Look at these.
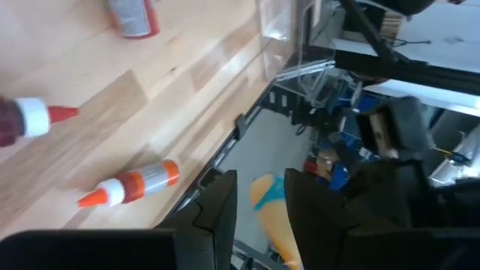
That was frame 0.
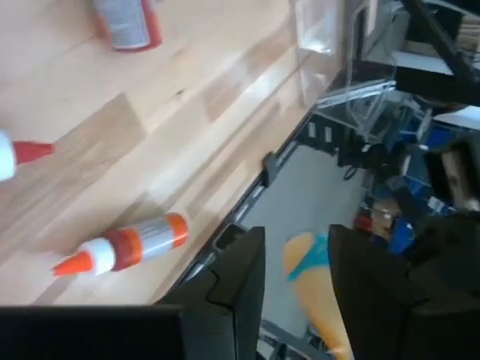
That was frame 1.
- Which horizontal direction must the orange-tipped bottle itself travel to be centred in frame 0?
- Right.
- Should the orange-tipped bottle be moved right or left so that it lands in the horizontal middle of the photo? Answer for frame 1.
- Right.
